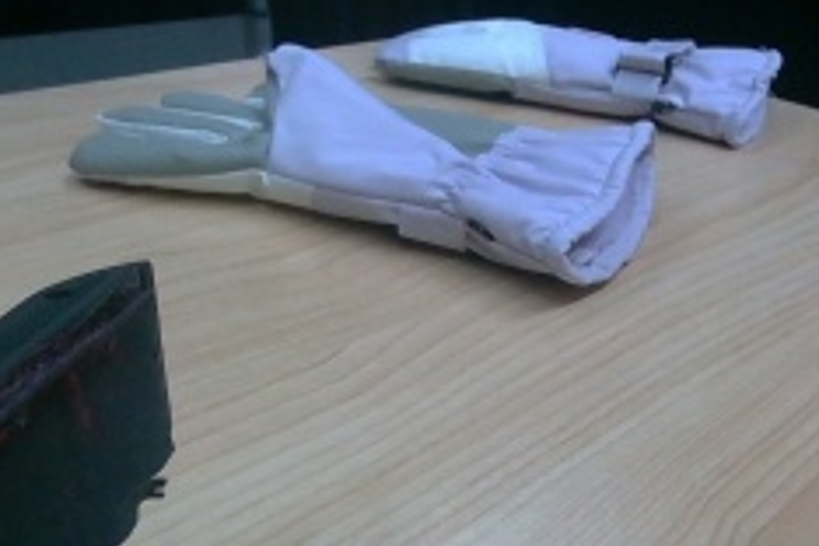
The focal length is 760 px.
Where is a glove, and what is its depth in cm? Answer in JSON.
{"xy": [691, 85], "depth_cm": 41.4}
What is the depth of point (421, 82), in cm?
48.5
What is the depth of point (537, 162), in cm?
30.0
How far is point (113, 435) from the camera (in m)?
0.080
